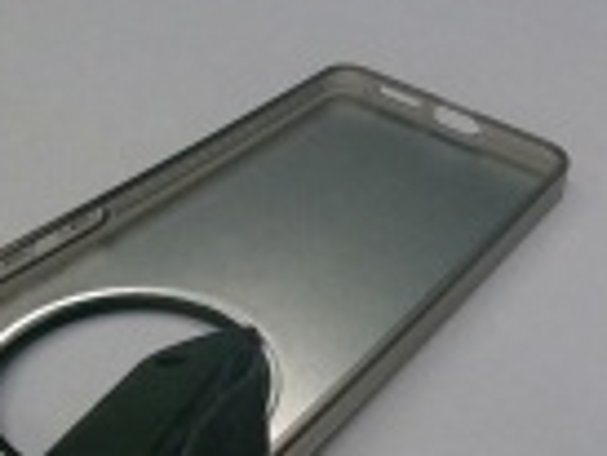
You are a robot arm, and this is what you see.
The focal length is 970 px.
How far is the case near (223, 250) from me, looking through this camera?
approximately 23.7 cm
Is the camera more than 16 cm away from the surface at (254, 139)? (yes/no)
yes
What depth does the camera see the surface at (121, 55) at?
approximately 30.9 cm
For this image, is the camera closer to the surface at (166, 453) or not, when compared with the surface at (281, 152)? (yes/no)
yes
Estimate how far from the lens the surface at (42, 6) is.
approximately 33.1 cm
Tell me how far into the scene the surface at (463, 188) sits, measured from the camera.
approximately 26.0 cm
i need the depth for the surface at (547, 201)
approximately 25.1 cm
